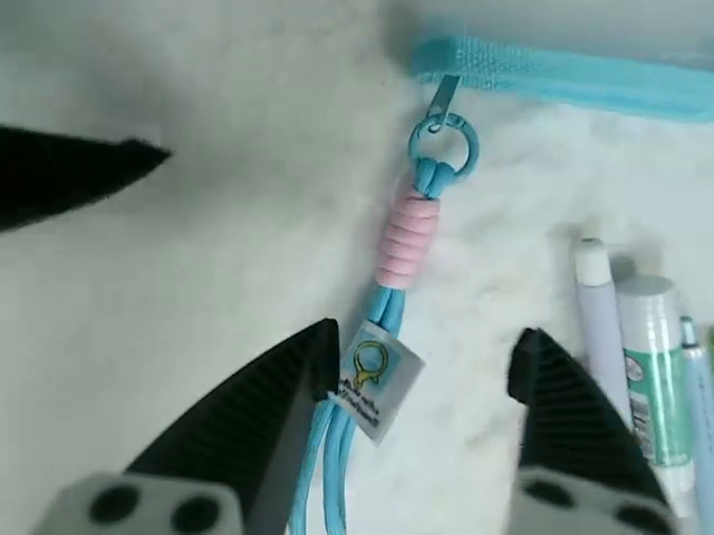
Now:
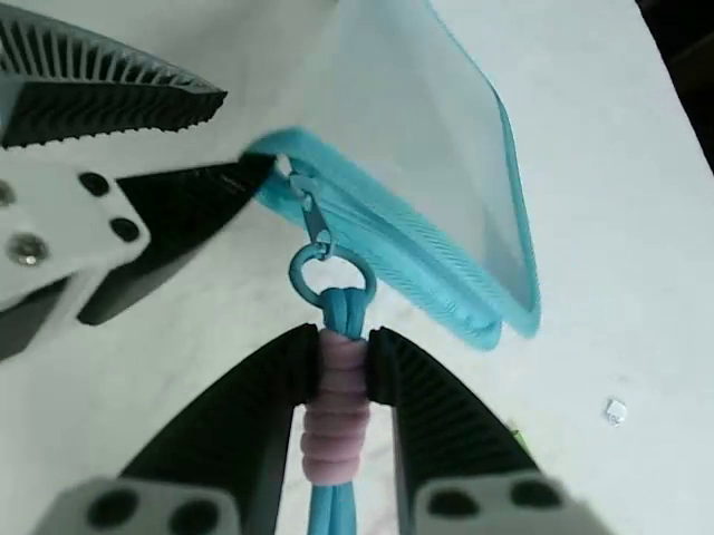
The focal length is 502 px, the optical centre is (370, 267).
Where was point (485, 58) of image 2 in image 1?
out of view
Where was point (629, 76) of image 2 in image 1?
out of view
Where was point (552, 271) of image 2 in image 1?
out of view
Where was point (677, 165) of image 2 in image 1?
out of view
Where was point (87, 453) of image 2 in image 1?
[80, 284]
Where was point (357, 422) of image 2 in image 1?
moved
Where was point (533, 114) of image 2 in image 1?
out of view
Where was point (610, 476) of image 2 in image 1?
out of view
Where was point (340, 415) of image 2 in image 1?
moved
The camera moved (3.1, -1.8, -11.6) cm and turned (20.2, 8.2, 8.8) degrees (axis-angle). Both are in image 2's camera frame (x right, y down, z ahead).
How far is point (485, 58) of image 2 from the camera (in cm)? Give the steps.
Same point in image 1: out of view, so can't triangulate
Depth by eye ~ 33.0 cm
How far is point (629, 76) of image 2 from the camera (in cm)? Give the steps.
Same point in image 1: out of view, so can't triangulate
Depth by eye ~ 35.7 cm
